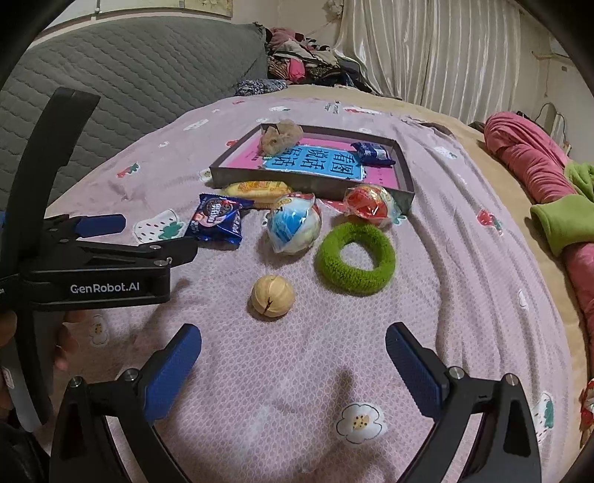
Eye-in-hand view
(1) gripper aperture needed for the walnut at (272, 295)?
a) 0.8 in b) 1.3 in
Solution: b
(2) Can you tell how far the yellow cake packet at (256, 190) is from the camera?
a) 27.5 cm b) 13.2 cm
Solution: a
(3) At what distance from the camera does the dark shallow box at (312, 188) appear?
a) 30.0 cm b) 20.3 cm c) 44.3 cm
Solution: a
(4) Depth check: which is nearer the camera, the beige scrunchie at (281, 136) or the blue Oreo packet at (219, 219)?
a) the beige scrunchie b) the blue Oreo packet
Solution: b
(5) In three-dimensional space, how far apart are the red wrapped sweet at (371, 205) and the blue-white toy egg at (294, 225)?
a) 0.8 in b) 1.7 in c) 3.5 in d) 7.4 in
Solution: c
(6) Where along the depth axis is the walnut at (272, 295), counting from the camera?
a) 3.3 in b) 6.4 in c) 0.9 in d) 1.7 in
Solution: b
